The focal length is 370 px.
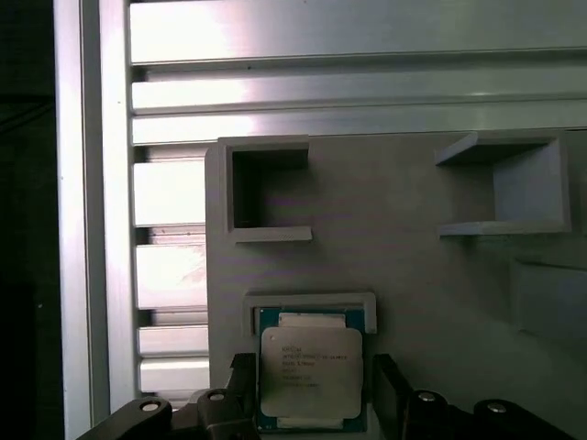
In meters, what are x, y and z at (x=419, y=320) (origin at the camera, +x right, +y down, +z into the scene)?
(0.059, 0.045, 0.169)

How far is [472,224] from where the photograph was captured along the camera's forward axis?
5.45 inches

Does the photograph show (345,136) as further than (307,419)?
Yes

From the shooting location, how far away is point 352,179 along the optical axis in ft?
0.560

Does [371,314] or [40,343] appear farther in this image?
[40,343]

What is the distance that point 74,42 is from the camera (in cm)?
17.8

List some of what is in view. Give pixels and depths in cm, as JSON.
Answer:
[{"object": "cpu", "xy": [311, 367], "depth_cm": 15.2}]

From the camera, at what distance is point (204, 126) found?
0.178 metres

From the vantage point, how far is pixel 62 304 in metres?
0.176

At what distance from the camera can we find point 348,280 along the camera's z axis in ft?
0.554

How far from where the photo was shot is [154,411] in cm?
10.2

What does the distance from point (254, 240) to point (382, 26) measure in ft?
0.419

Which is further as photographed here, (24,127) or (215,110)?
(24,127)

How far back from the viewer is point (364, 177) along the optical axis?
0.171 metres

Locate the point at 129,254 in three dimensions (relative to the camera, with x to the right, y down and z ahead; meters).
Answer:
(-0.079, 0.015, 0.177)

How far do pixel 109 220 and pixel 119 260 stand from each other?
20 mm

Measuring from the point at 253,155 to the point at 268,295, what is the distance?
0.061 metres

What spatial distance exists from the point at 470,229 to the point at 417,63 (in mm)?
92
